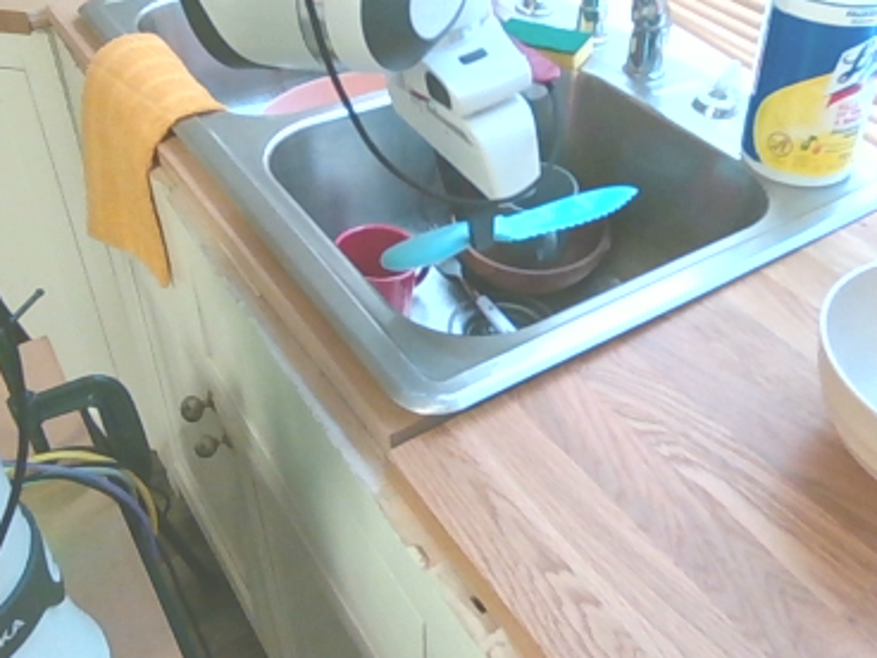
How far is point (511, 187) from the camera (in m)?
0.693
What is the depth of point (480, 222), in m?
0.805
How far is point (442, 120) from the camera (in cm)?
74.1
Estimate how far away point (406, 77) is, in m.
0.699
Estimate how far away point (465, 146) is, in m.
0.713
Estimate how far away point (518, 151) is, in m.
0.683
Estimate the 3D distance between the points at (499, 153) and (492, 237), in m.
0.160
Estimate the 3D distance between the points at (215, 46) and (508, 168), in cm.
22.1
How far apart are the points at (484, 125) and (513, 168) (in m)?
0.040
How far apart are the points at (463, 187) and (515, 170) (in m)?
0.102
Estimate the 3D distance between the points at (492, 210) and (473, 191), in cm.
3.5
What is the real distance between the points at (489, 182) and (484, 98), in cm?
6.5
